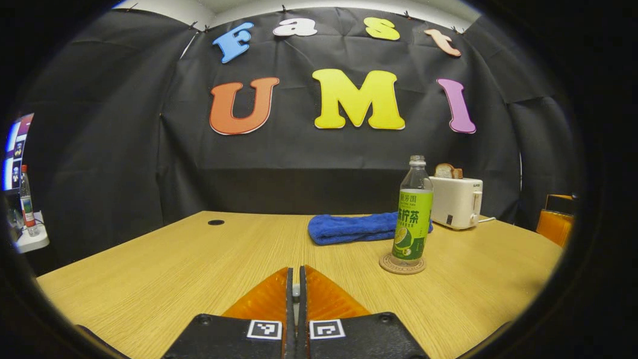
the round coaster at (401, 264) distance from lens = 10.9 inches
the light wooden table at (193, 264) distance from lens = 9.9 inches
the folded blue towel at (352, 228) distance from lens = 16.4 inches
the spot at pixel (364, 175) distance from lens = 25.5 inches
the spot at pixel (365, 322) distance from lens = 2.4 inches
